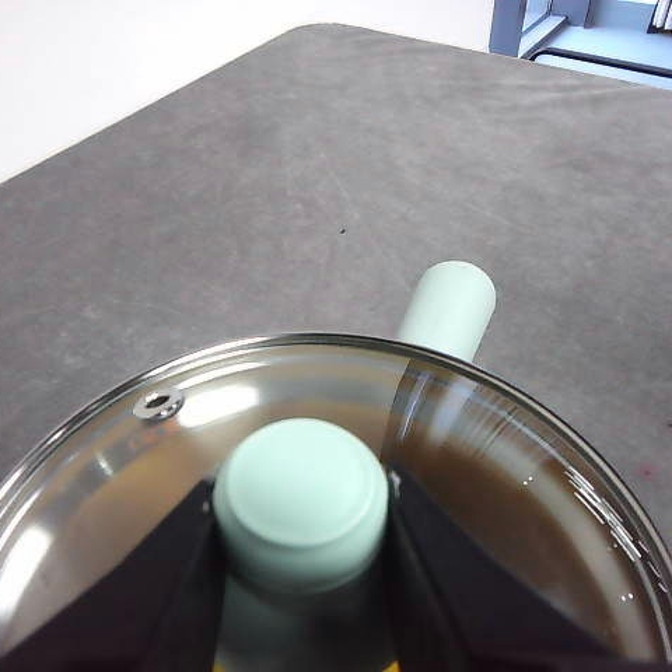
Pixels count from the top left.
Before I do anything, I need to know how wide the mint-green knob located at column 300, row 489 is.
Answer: Around 2.7 cm.
